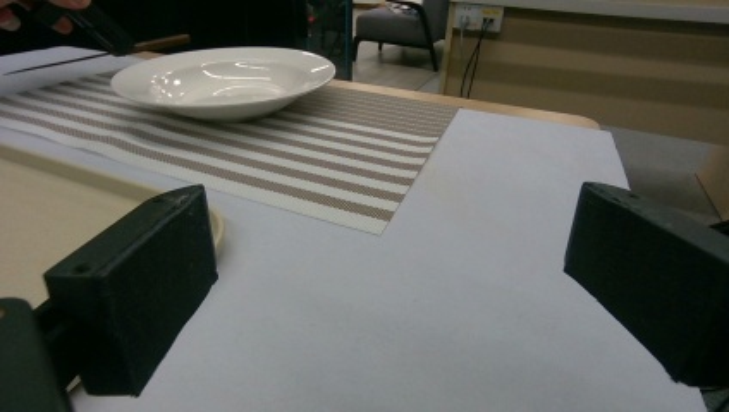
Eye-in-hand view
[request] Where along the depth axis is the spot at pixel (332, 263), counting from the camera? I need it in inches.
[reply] It's about 8 inches away.
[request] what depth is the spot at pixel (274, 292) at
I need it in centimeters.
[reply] 19 centimeters.
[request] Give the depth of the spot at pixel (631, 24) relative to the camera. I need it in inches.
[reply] Roughly 48 inches.
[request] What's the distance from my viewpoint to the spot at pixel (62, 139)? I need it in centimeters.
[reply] Depth: 32 centimeters.
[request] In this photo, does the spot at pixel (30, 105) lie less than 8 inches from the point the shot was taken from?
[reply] Nope.
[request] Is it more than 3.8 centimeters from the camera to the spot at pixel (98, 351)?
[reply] Yep.
